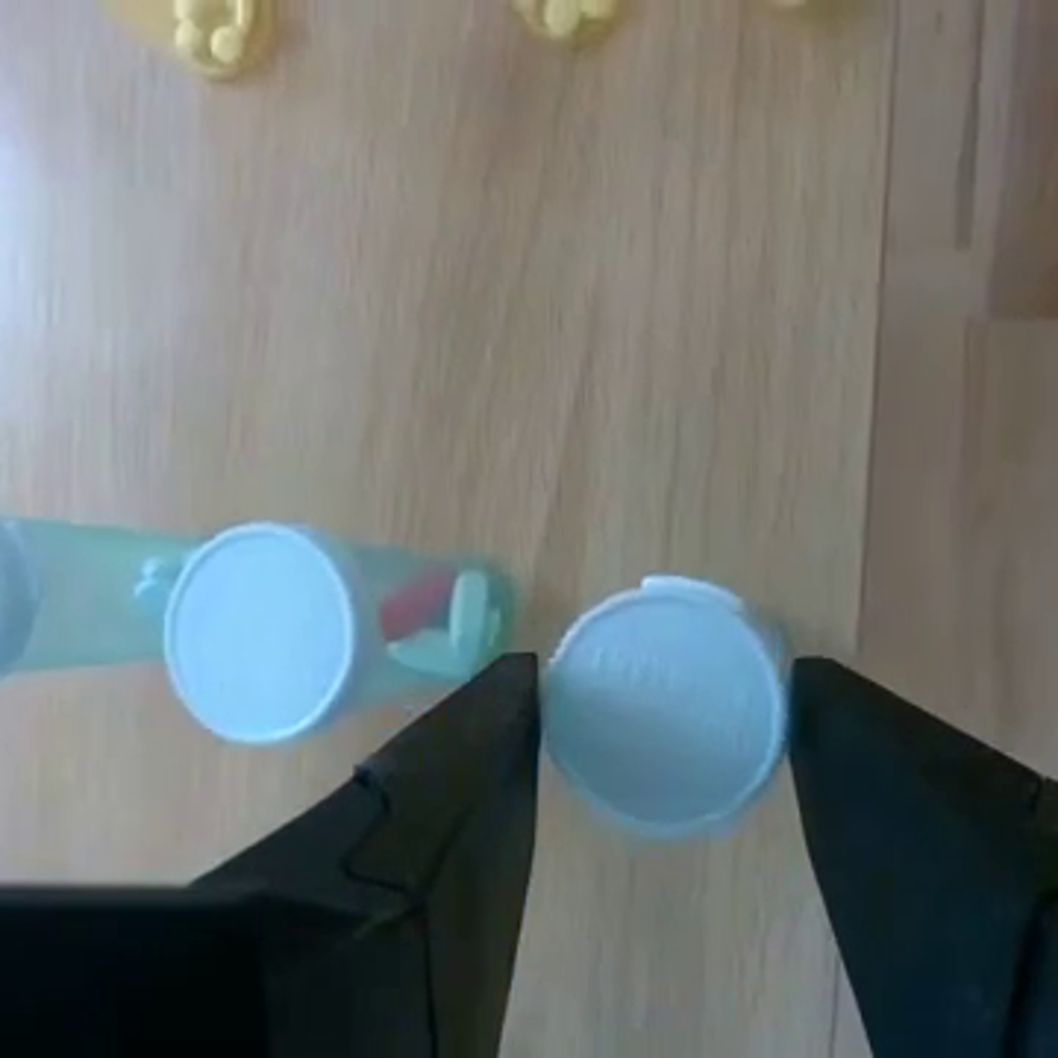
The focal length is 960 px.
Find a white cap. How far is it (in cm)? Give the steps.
Location: (662, 680)
Endpoints: (582, 794), (757, 619)
Size in pixels = sqrt((757 - 582)^2 + (794 - 619)^2) = 247 px
Real size ≈ 2.5 cm
Distance from the camera = focal length * real size / size in pixels = 960 * 2.5 / 247 = 9.7 cm
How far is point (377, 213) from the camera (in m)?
0.18
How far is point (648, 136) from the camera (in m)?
0.17
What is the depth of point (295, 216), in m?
0.18
